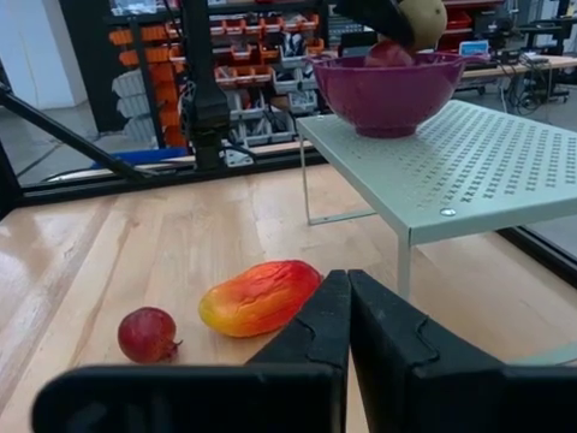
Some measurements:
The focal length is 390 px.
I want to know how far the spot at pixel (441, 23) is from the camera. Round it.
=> 36 centimeters
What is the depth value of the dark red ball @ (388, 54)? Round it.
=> 36 centimeters
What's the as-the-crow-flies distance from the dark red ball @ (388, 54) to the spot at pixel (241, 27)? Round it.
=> 208 centimeters
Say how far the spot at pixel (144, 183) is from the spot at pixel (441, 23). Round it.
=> 59 centimeters
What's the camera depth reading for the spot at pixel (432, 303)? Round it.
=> 39 centimeters
